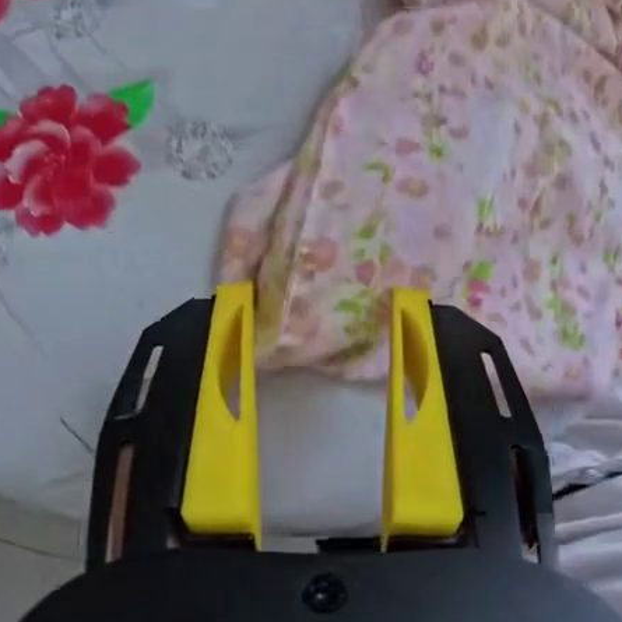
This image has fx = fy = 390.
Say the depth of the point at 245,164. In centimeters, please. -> 19.3 cm
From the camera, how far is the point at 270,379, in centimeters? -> 19.6 cm
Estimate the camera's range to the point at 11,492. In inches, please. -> 6.2 in
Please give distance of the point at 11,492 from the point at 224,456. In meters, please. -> 0.175 m
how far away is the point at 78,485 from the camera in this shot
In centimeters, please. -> 16.2 cm
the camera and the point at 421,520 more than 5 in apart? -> No
